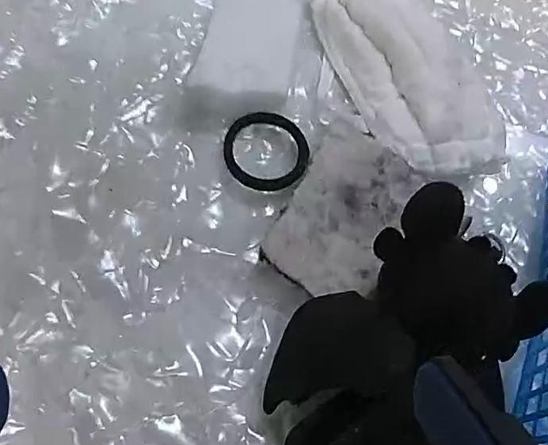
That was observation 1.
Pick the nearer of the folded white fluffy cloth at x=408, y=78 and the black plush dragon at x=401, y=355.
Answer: black plush dragon
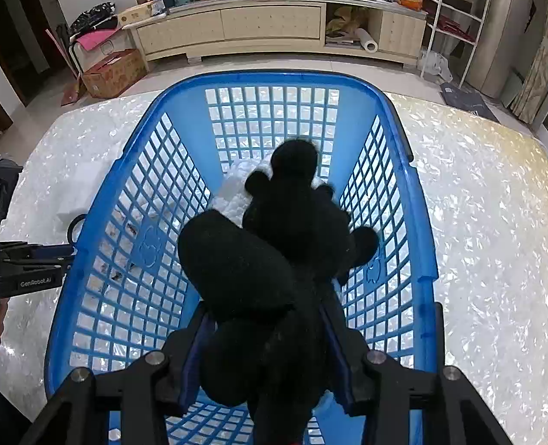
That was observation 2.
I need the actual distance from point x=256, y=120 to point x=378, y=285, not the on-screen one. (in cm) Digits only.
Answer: 16.6
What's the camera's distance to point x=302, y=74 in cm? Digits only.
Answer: 18.9
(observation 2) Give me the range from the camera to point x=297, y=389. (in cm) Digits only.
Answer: 7.7
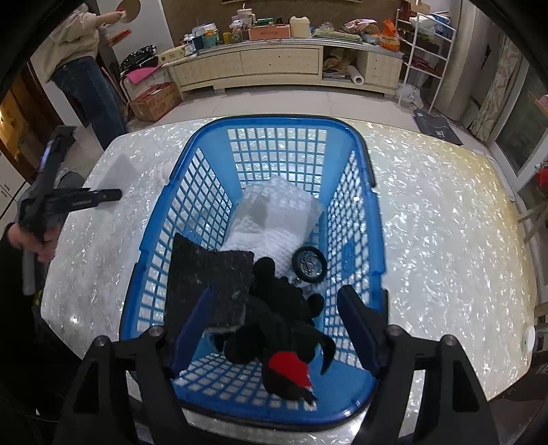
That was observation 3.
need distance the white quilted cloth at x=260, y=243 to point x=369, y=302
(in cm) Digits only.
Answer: 14.8
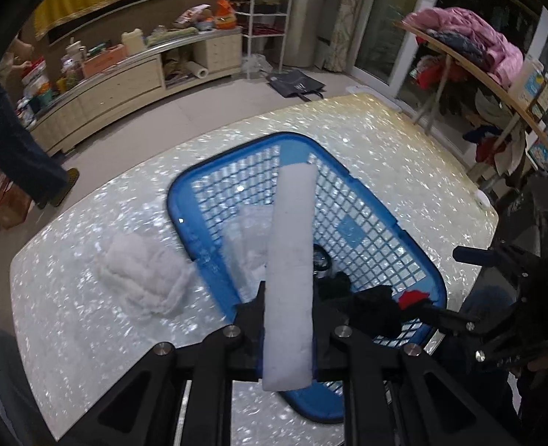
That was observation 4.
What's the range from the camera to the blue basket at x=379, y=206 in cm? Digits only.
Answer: 21.6
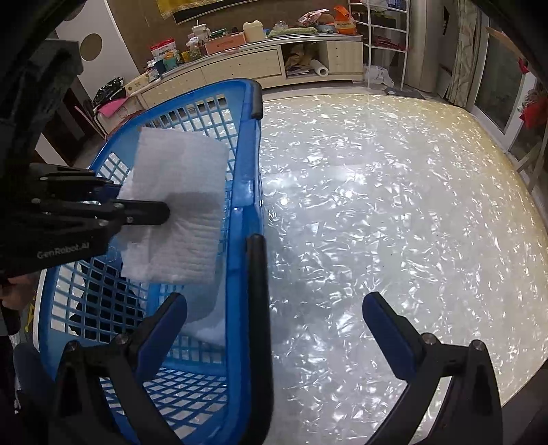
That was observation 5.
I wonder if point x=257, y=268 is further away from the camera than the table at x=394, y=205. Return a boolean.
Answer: false
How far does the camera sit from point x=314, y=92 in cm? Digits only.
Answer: 119.9
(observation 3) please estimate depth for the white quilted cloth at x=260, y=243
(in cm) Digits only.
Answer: 24.2
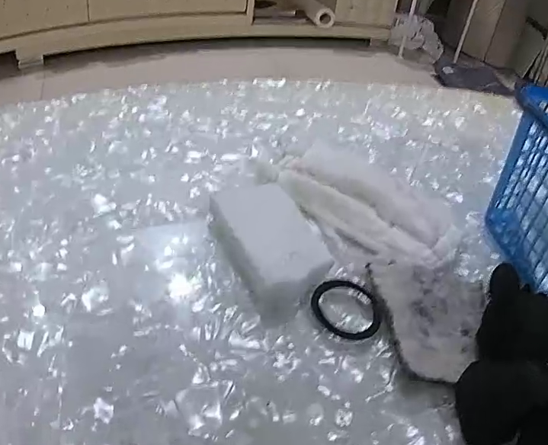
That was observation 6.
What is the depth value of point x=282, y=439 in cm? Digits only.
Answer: 23.4
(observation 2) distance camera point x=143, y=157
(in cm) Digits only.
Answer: 17.8
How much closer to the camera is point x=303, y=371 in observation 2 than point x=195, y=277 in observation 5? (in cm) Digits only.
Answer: 8.5
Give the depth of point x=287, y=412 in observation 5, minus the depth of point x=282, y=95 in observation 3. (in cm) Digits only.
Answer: -111.1
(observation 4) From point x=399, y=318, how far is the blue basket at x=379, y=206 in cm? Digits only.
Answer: 11.4
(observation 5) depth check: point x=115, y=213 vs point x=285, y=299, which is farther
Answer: point x=285, y=299
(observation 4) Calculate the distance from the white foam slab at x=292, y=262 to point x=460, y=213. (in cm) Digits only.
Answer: 53.5
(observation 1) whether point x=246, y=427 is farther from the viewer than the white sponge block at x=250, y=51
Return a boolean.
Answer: false
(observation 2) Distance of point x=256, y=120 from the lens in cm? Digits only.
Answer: 22.1
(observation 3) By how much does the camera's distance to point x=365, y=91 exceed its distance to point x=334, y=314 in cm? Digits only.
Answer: 104.8
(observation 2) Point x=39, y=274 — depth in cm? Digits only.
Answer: 15.0
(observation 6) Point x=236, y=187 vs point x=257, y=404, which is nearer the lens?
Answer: point x=257, y=404
